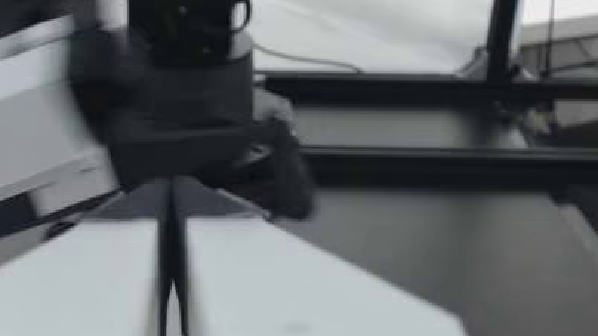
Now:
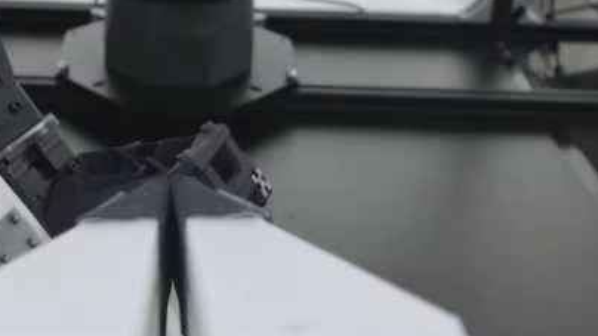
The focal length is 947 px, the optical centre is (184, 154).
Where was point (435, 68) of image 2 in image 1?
[434, 128]
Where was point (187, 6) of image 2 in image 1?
[188, 71]
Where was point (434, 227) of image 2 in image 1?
[434, 285]
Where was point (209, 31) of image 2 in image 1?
[210, 95]
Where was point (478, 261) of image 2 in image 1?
[478, 319]
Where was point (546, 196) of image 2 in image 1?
[544, 253]
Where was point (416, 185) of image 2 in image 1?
[416, 244]
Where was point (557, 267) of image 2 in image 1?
[556, 324]
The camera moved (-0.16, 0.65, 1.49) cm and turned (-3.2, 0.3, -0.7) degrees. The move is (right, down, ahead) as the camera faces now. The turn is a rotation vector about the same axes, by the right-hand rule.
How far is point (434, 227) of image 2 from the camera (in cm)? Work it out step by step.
In image 1: (434, 285)
Lens distortion: small
With the camera's turn undone = (434, 285) rotated by (3.2, -0.3, 0.7) degrees = (426, 234)
Parallax in x = 426 - 434 = -8 px, too small to triangulate
Estimated depth: about 62.8 cm
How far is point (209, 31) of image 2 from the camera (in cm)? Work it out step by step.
In image 1: (210, 95)
Lens distortion: small
With the camera's turn undone = (210, 95) rotated by (3.2, -0.3, 0.7) degrees = (206, 42)
Parallax in y = 42 - 31 = 11 px
Pixels from centre = 42 - 154 = -112 px
Depth = (focal length * move down - pixels from centre * move ahead) / parallax = (947 * 0.65 - (-112) * 1.49) / 11 = (615.55 - (-166.88)) / 11 = 782.43 / 11 = 71.1 cm
